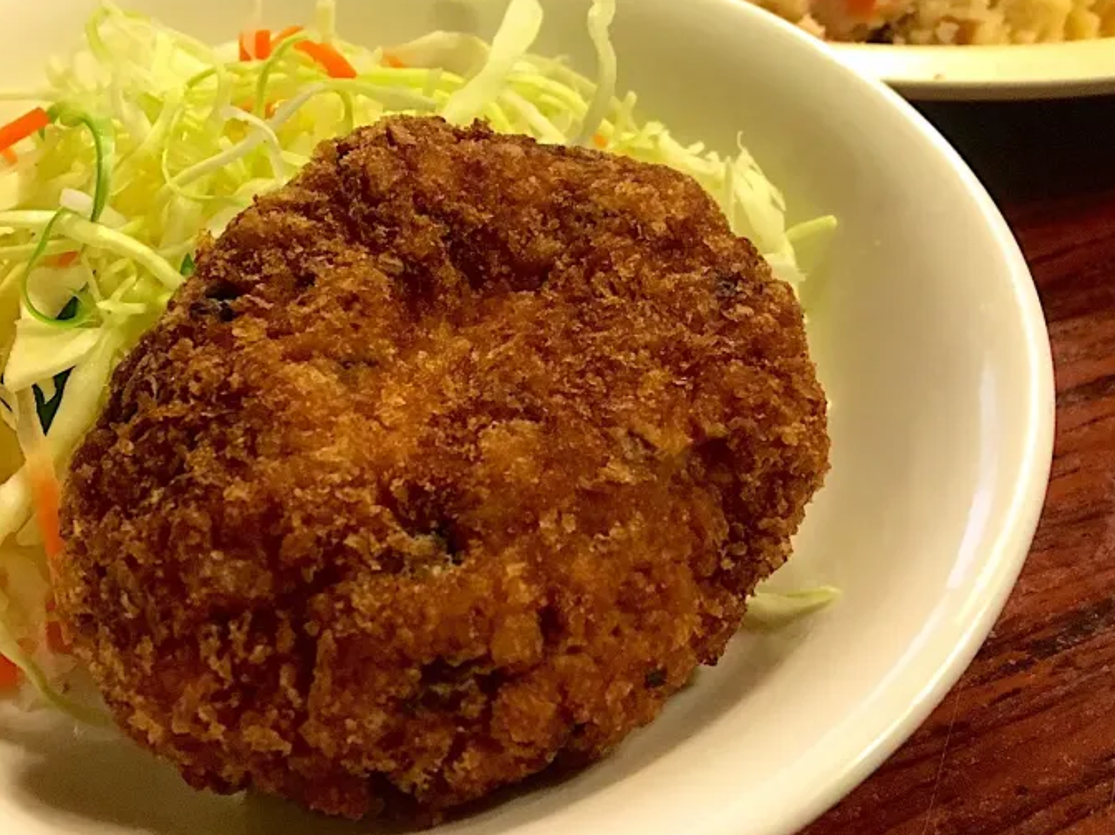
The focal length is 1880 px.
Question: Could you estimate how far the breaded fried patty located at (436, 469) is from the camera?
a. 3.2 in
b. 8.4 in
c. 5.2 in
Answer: b

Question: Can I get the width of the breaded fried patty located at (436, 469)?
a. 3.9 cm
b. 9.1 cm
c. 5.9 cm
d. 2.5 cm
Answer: b

